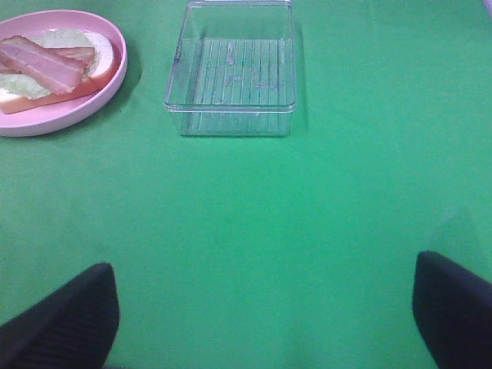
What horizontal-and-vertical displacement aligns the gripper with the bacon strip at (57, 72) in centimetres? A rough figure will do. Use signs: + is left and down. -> (+22, -2)
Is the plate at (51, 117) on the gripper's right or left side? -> left
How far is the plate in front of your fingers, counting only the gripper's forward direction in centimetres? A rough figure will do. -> 32
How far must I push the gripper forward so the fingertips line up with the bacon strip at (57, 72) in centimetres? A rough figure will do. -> 38
